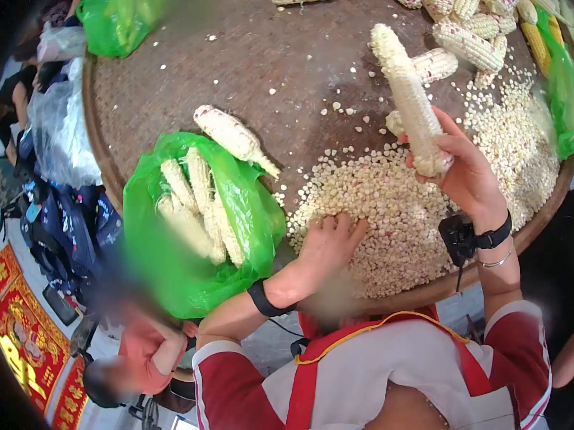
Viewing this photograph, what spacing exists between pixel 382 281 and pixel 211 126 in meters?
0.426

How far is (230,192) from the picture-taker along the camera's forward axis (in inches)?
11.98

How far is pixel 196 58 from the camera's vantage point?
30.6 cm

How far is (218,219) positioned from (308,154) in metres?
0.182

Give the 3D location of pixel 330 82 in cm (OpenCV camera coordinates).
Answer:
(6.1, -20.0, 28.4)

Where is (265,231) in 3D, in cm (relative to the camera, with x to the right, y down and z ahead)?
(-3.3, 2.6, 33.5)

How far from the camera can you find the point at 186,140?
1.030ft

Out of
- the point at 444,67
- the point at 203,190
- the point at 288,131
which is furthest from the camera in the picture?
the point at 203,190

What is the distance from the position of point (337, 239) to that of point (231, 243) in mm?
176

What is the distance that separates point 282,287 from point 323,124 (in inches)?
9.81

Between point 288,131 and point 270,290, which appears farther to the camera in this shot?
point 288,131

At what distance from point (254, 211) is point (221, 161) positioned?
94 mm

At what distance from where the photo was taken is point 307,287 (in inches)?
11.17

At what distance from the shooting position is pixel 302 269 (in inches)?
11.46

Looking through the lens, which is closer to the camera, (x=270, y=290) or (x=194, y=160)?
(x=270, y=290)

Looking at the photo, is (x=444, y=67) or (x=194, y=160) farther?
(x=194, y=160)

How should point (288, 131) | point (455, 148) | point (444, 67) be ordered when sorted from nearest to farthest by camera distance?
point (455, 148) < point (444, 67) < point (288, 131)

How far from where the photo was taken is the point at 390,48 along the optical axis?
15.5cm

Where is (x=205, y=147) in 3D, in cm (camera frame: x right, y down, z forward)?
(-12.6, -10.1, 30.7)

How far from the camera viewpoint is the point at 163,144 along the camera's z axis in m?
0.317

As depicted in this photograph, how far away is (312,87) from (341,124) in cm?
7.4

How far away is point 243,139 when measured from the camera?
1.032 ft

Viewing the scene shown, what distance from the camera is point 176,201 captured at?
14.98 inches
